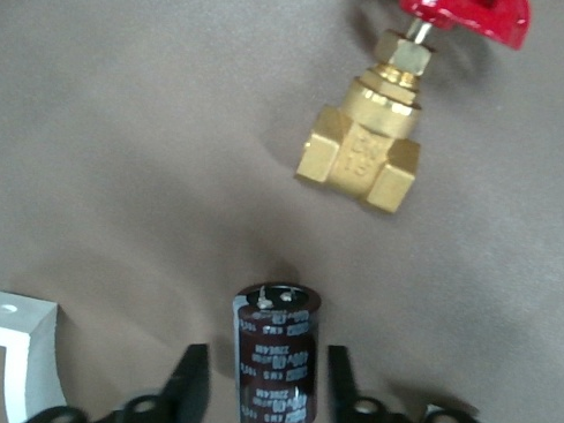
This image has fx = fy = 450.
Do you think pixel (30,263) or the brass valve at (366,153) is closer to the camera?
The brass valve at (366,153) is closest.
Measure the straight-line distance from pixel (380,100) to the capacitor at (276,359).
Just about 8.3 cm.
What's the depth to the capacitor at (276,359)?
I'd estimate 13.8 cm.
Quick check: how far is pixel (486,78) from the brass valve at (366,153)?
Around 5.3 cm.
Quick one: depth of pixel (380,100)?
Somewhere near 12.6 cm.
